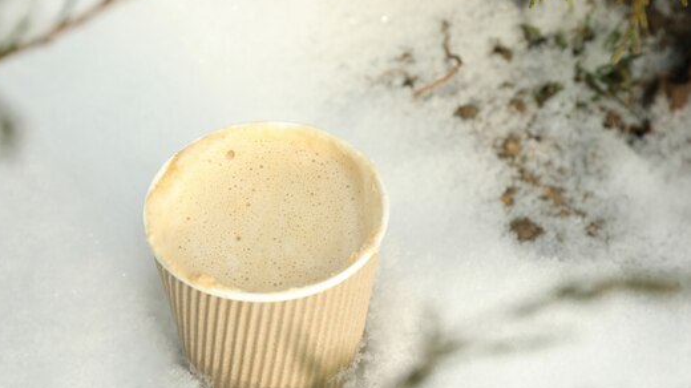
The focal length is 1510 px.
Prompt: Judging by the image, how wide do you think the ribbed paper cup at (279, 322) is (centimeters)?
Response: 8.8 cm.

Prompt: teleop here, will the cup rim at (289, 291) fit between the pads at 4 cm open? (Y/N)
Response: N.

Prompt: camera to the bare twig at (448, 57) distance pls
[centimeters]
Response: 62.2 cm.

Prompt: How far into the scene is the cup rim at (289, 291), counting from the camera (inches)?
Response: 19.2 in.

